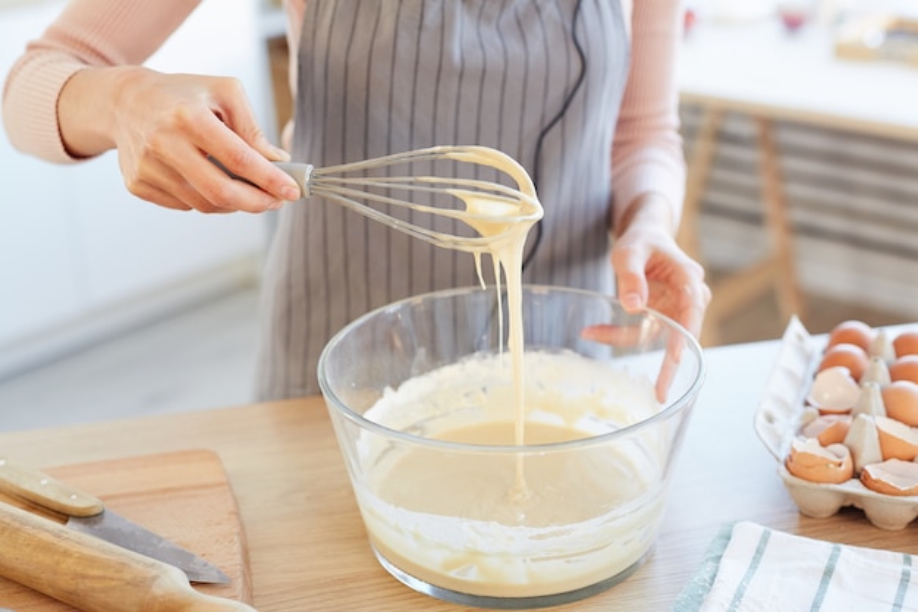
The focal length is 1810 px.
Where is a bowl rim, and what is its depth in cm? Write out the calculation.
Position in the image: (516, 448)
Edge pixels: (320, 386), (704, 377)
Apparent size = √((704 - 320)² + (386 - 377)²) = 384 px
Physical size ≈ 24.1 cm
Depth = focal length · physical size / apparent size = 1810 · 24.1 / 384 = 113.6 cm
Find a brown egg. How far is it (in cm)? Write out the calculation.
Position in the image: (820, 461)
Edge pixels: (788, 455), (854, 470)
Apparent size = √((854 - 788)² + (470 - 455)²) = 68 px
Physical size ≈ 4.4 cm
Depth = focal length · physical size / apparent size = 1810 · 4.4 / 68 = 117.1 cm
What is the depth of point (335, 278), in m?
1.482
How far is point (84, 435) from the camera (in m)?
1.316
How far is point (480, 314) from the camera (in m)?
1.327
